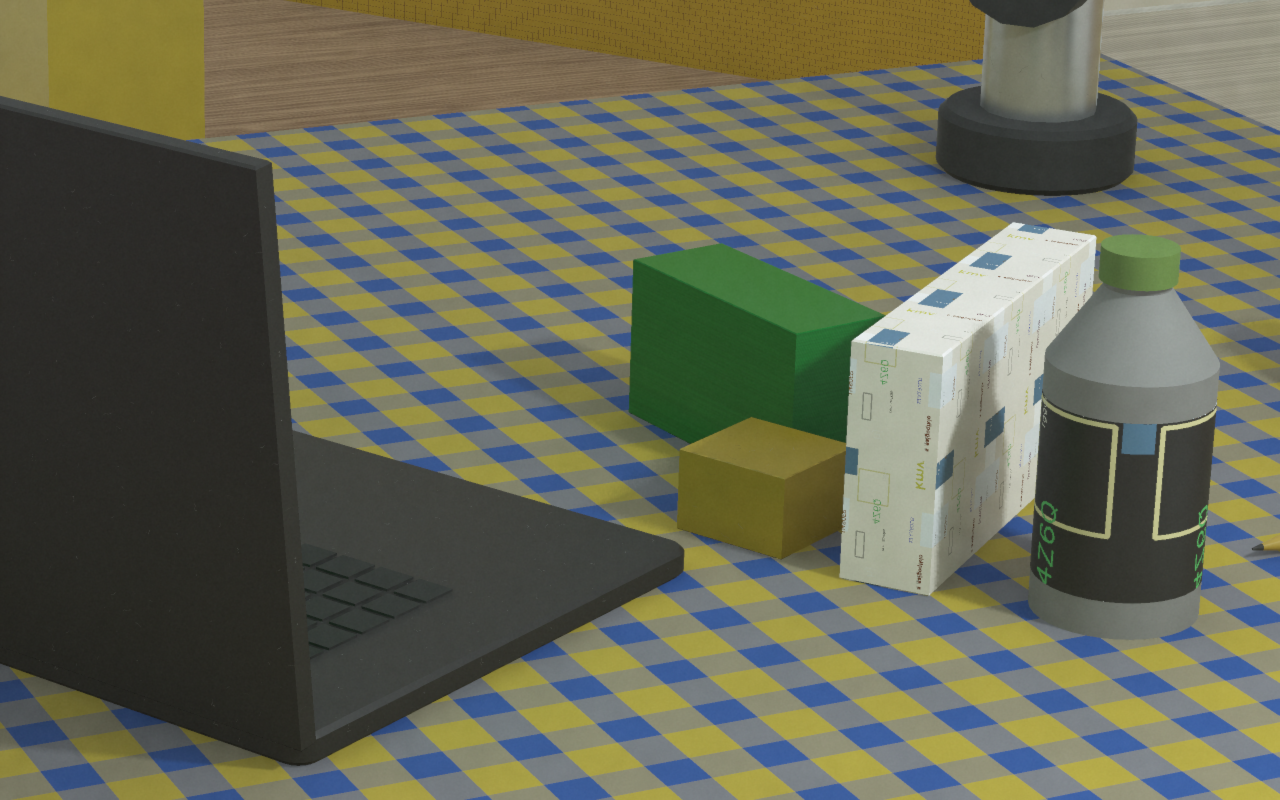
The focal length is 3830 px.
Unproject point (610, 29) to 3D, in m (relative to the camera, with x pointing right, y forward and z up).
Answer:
(-0.044, 5.760, 0.557)

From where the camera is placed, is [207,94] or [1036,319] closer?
[1036,319]

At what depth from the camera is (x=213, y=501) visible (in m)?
1.305

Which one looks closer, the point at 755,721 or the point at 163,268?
the point at 163,268

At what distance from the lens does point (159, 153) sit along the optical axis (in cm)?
125.9

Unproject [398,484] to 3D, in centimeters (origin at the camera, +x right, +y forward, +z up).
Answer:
(-9.8, 156.0, -3.4)

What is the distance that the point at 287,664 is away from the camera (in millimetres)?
1313

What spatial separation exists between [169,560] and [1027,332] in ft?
1.306

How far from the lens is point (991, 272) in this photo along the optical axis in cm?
156.1

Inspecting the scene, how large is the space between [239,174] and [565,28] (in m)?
4.583

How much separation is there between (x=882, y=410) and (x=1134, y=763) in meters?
0.193

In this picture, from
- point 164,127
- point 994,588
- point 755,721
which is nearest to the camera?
point 755,721

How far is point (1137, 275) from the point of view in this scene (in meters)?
1.431

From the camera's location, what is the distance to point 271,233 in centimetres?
124.9

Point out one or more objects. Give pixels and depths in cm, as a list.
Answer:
- box (954, 407): 148.4 cm
- block (762, 487): 152.3 cm

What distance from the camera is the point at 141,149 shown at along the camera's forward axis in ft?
4.145

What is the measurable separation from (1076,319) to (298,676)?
1.108ft

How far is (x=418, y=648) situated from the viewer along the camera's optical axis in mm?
1403
